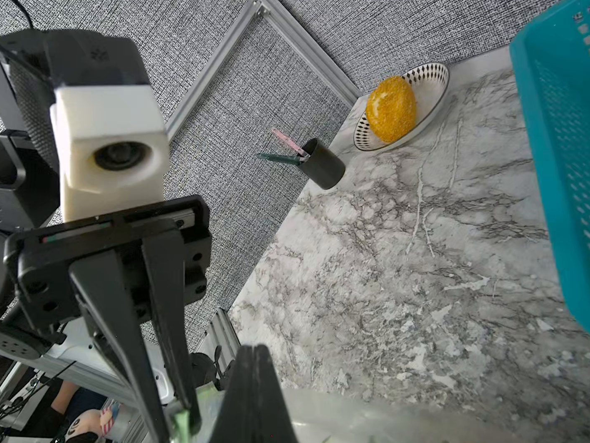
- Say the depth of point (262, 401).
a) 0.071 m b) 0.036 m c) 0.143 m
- a
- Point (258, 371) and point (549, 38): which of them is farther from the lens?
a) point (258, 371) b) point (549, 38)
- b
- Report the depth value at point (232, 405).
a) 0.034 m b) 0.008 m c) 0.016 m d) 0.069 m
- d
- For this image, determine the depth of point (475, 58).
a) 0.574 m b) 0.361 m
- a
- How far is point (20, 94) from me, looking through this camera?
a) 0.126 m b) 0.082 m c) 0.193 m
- a
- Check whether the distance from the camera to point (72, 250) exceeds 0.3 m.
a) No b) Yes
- a
